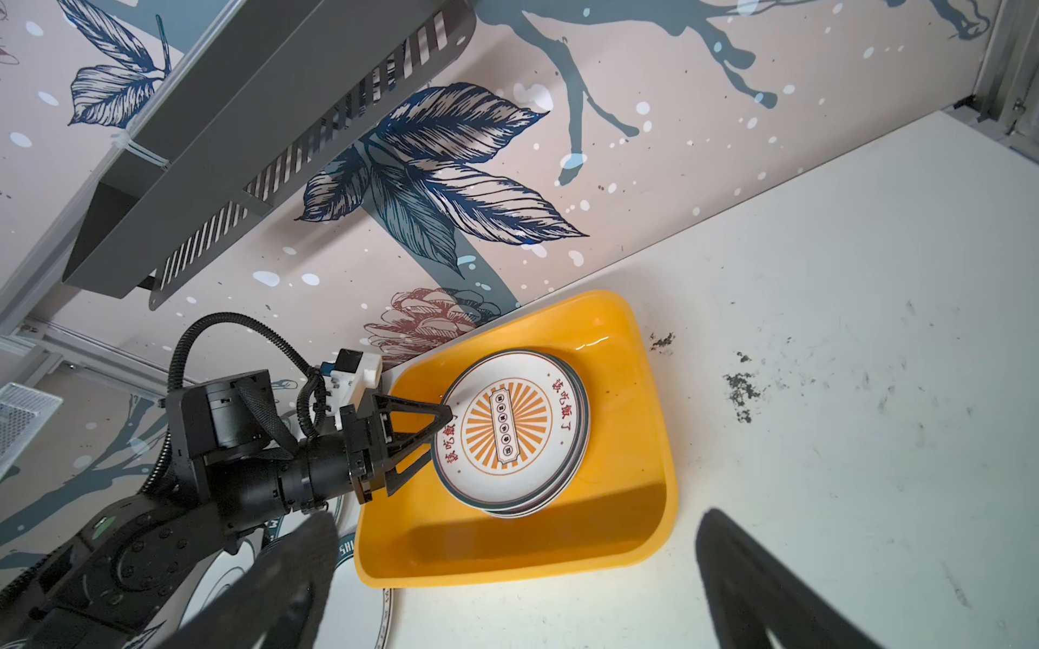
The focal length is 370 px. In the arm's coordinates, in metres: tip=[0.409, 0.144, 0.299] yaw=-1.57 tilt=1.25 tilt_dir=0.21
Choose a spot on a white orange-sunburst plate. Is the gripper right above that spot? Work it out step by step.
White orange-sunburst plate: pixel (488, 483)
Going straight down, the gripper lands at: (716, 613)
Offset right in the picture: about -0.190 m
Offset up in the picture: about 0.115 m
Picture right, in the arm's axes = (cos(yaw), sin(yaw)) = (cos(-1.57), sin(-1.57)) = (0.001, -1.000)
Picture up, in the arm's axes = (-sin(yaw), cos(yaw)) = (1.000, 0.001)
Move = offset right * picture right + offset up * picture up = -0.190 * (0.001, -1.000) + 0.115 * (1.000, 0.001) = (0.115, 0.190) m
Goal = tip + move = (0.409, 0.144) + (0.115, 0.190) = (0.524, 0.334) m
Distance to move = sqrt(0.115^2 + 0.190^2) = 0.222 m
Lined up (within 0.02 m)? 0.222 >= 0.02, so no
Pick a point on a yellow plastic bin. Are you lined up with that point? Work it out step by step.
Yellow plastic bin: pixel (427, 542)
Going straight down, the gripper lands at: (716, 613)
Offset right in the picture: about -0.298 m
Offset up in the picture: about 0.079 m
Picture right, in the arm's axes = (cos(yaw), sin(yaw)) = (cos(-1.57), sin(-1.57)) = (0.001, -1.000)
Picture up, in the arm's axes = (-sin(yaw), cos(yaw)) = (1.000, 0.001)
Move = offset right * picture right + offset up * picture up = -0.298 * (0.001, -1.000) + 0.079 * (1.000, 0.001) = (0.079, 0.298) m
Goal = tip + move = (0.409, 0.144) + (0.079, 0.298) = (0.488, 0.442) m
Distance to move = sqrt(0.079^2 + 0.298^2) = 0.308 m
Lined up (within 0.02 m)? 0.308 >= 0.02, so no
